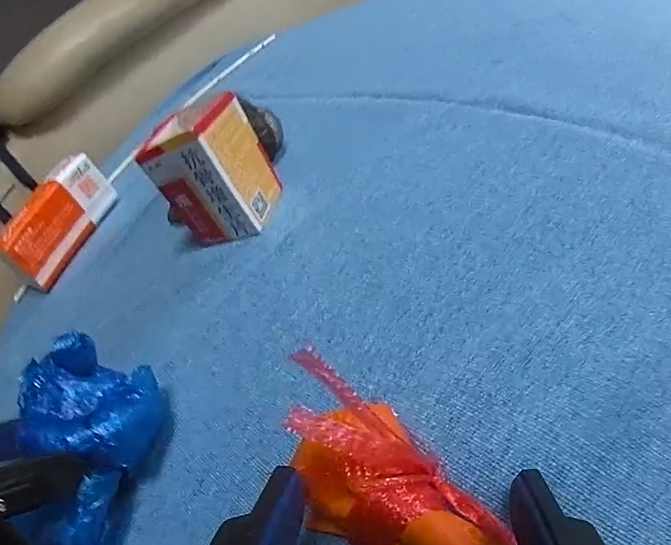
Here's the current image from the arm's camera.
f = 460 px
Between the surface at (254, 3) and the surface at (503, 309), what's the distance in cm? Round it.
78

what is distance of the surface at (492, 166) to the camera
Measure in cm. Round it.
24

Checking: how far is the surface at (571, 460) from my camera right now in cm? Round it.
12

Report the depth value at the surface at (548, 476). Measure in cm. Round it.
12

what is distance of the surface at (254, 3) to the camera
Measure in cm. Round it.
72

Identify whichever of the surface at (401, 213) and the surface at (503, 309) lies farther from the camera.
surface at (401, 213)

